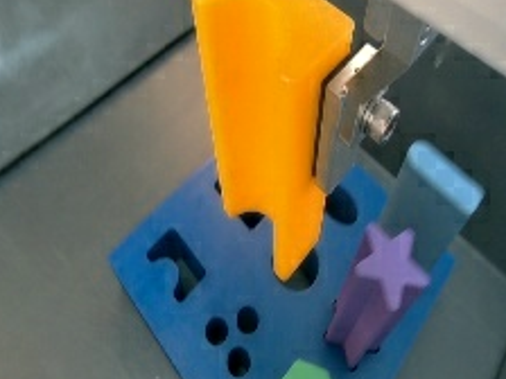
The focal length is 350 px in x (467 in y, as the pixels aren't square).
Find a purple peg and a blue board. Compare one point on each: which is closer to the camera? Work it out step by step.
Purple peg: pixel (385, 280), depth ≈ 20.7 cm
Blue board: pixel (231, 373), depth ≈ 30.2 cm
Compare the depths: 20.7 < 30.2
Closer to the camera: purple peg
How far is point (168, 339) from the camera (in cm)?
28.4
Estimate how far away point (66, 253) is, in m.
0.37
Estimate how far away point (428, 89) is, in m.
0.37
